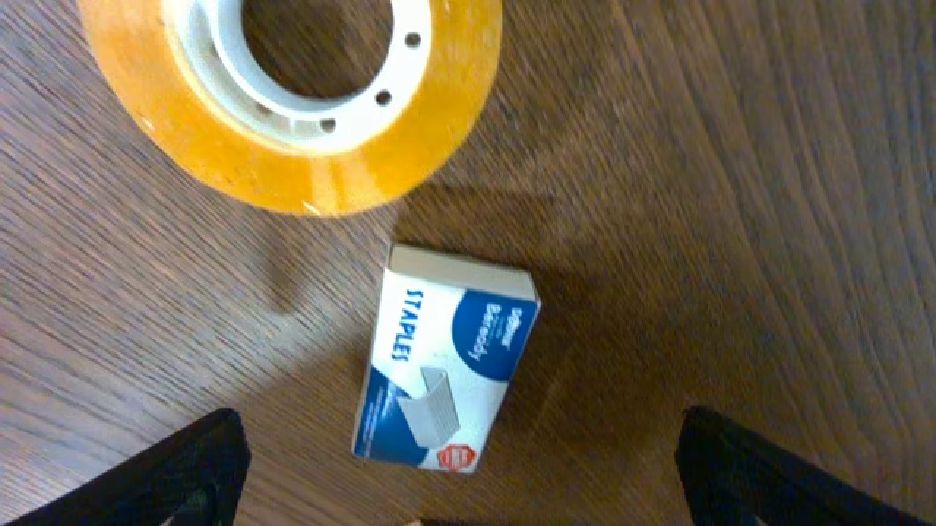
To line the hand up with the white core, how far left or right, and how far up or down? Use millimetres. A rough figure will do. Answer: left: 22, up: 59
